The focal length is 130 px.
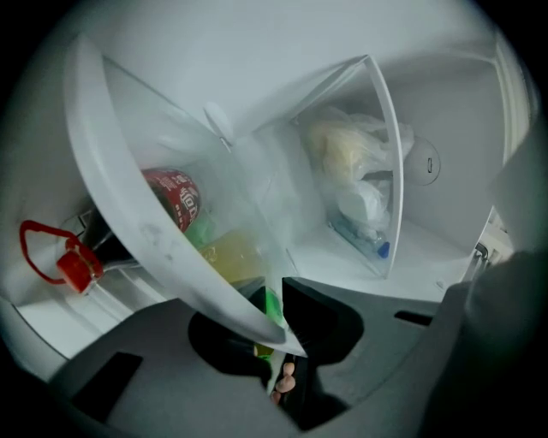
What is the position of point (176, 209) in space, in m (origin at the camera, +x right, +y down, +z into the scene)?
(-0.111, -0.010, 0.127)

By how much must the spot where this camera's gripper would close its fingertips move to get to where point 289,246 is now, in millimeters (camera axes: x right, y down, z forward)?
(52, 59, 383)

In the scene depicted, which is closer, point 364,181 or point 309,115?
point 364,181

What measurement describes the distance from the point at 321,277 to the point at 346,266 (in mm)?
78

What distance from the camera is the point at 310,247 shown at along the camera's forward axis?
1.473 feet

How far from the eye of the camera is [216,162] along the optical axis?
31.8cm

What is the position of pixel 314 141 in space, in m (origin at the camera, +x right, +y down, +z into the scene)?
(0.103, -0.196, 0.296)

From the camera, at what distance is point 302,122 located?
0.298 meters

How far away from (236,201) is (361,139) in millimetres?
353

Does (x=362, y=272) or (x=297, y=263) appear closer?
(x=362, y=272)

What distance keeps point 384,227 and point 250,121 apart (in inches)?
15.31

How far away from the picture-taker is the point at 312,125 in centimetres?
27.5

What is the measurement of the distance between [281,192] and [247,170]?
0.403ft

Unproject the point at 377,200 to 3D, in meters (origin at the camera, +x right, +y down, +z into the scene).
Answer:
(0.209, -0.035, 0.222)

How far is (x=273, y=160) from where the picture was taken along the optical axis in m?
0.359

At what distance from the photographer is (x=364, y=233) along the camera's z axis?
0.295 metres

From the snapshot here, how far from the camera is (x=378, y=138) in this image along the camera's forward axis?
212mm

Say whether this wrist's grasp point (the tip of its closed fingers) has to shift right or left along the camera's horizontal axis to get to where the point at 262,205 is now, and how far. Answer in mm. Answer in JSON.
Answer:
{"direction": "left", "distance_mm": 46}

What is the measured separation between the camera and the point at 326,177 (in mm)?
336

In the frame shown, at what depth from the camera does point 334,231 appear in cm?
45.4

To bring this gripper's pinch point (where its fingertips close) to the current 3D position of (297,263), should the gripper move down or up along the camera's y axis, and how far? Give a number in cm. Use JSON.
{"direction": "down", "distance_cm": 9.8}

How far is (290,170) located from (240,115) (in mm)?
240

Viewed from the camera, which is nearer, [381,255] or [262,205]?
[381,255]

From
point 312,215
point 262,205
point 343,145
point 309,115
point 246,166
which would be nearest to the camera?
point 343,145

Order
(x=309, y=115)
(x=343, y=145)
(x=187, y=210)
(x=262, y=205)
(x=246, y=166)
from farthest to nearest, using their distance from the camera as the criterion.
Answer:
(x=262, y=205)
(x=246, y=166)
(x=309, y=115)
(x=343, y=145)
(x=187, y=210)

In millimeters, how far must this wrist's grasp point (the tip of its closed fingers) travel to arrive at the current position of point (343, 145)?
259

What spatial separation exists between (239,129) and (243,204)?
0.691 feet
